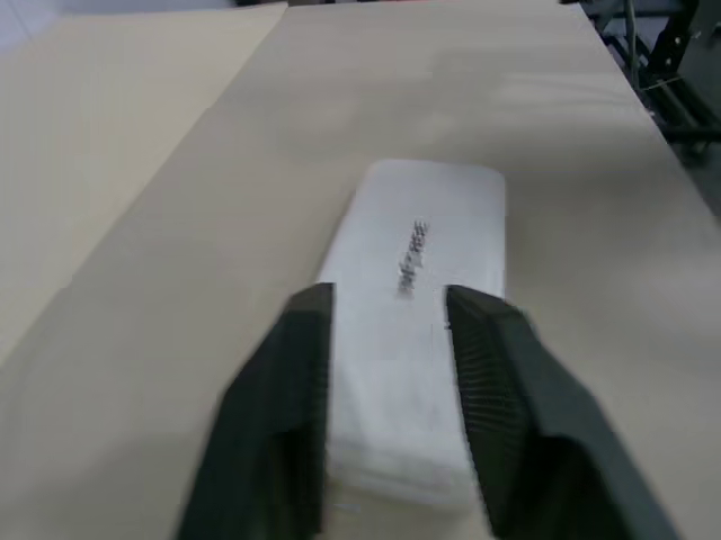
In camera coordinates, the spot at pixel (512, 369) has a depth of 2.5 inches.
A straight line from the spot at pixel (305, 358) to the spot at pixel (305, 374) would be 0.1 inches long.
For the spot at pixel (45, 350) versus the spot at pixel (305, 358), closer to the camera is the spot at pixel (305, 358).
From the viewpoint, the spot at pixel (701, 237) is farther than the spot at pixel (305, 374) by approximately 7.2 inches.
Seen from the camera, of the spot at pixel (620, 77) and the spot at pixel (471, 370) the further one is the spot at pixel (620, 77).
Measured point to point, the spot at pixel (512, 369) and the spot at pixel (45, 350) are 9.4 inches apart.
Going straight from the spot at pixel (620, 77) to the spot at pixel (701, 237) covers 9.1 inches.
